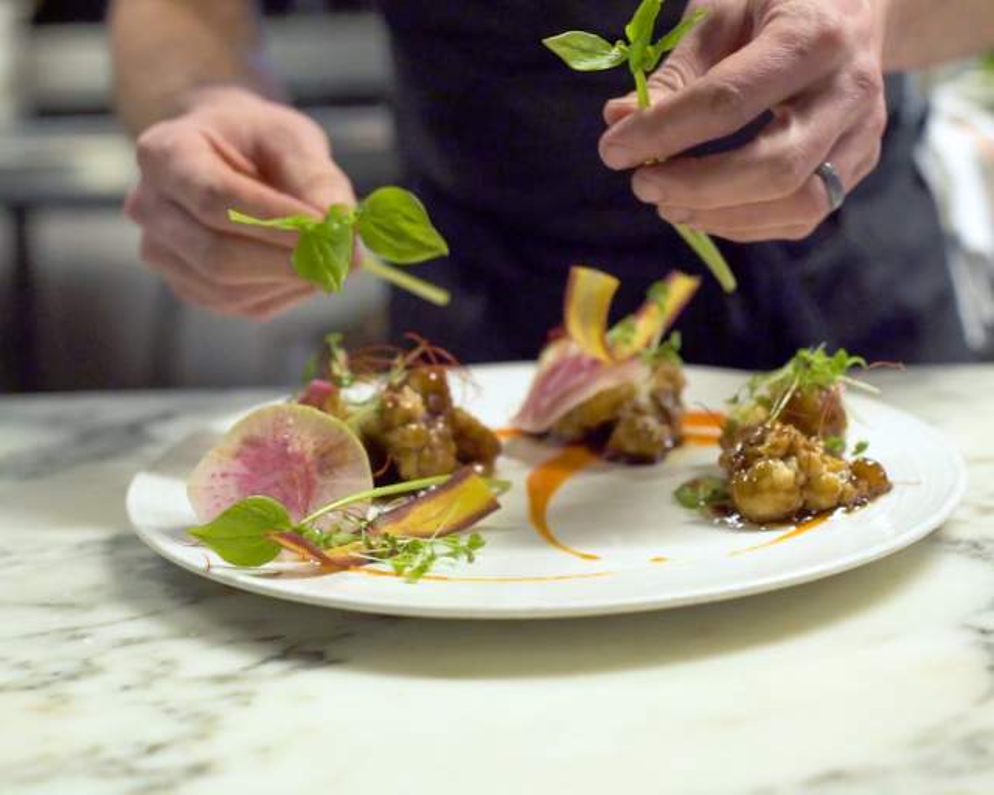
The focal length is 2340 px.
From the watermelon radish slice located at (281, 463), how far is the white plate located at (600, 527) (millimeters)? Don't use digits. Answer: One hundred six millimetres.
So how far away from us is the white plate located at (600, 527) in this picture (millimeters)? Don't use digits. Answer: Seven hundred sixty-seven millimetres.
If I'm looking through this camera, how far away is the watermelon radish slice located at (281, 463) (millimeters)? Don't use digits. Answer: Seven hundred sixty-five millimetres.
Estimate the camera's range to the glazed food piece located at (789, 447). Measure in millimeters. Don't use digits. Answer: Seven hundred sixty-seven millimetres.
Depth estimate for pixel (236, 466), please. Measure in millimeters. Don't use digits. Answer: Seven hundred sixty-eight millimetres.
Which of pixel (615, 433) and pixel (827, 665) is the camera farther from? Answer: Pixel (615, 433).
Need depth of pixel (524, 121) from the camera. Measure in millimeters. Don't use digits. Answer: One thousand five millimetres.
